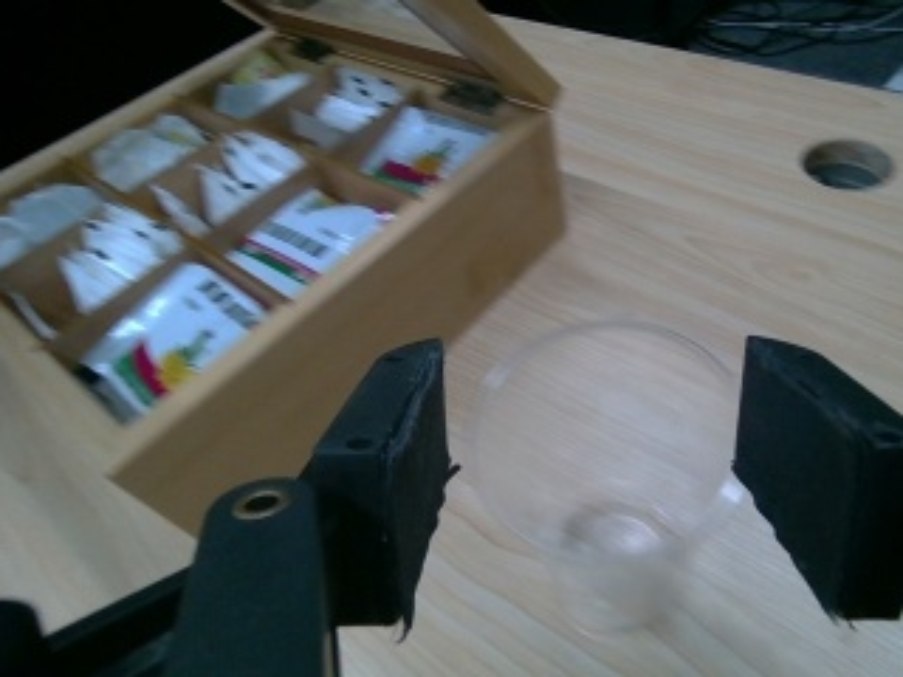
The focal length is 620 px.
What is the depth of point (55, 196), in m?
0.310
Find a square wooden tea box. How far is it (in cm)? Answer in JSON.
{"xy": [227, 430], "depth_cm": 21.7}
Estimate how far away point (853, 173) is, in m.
0.347
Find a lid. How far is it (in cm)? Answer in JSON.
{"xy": [359, 29], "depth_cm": 31.9}
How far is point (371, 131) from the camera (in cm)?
30.6
